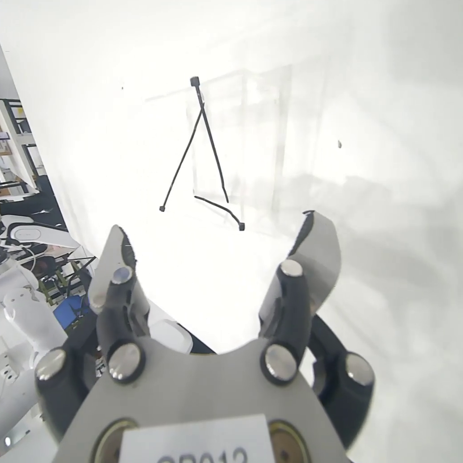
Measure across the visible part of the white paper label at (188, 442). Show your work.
Real size ≈ 3.3 cm
Endpoints: (121, 442), (270, 442)
Apparent size = 270 - 121 = 149 px
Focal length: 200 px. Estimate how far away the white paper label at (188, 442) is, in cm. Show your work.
Depth = focal length * real size / apparent size = 200 * 3.3 / 149 = 4.4 cm
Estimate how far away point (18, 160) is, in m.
1.36
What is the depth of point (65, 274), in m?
4.09
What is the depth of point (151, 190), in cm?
27.1
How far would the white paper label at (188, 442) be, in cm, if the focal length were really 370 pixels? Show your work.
Depth = focal length * real size / apparent size = 370 * 3.3 / 149 = 8.2 cm
